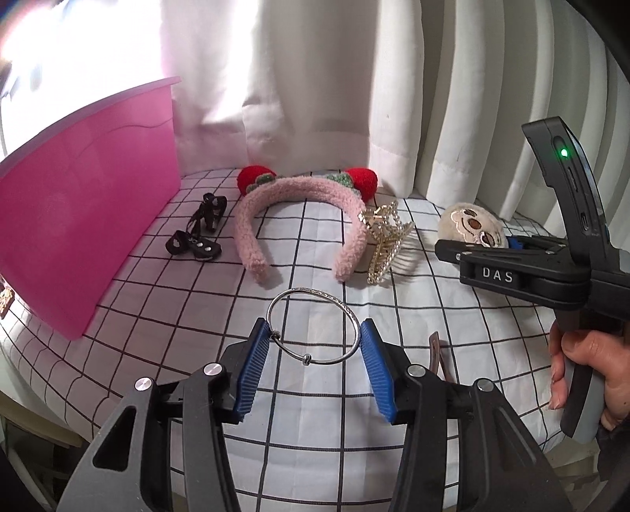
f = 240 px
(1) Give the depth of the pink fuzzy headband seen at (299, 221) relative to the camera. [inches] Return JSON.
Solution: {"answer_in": 10.9}
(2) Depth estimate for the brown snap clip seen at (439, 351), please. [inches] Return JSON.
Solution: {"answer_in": 6.6}
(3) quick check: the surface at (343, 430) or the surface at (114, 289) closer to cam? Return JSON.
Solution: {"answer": "surface at (343, 430)"}
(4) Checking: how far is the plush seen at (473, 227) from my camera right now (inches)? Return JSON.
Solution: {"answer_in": 6.7}
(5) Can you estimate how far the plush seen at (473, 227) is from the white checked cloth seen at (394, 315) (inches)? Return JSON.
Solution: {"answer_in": 4.0}
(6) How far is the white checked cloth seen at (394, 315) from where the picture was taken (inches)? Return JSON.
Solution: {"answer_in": 7.6}
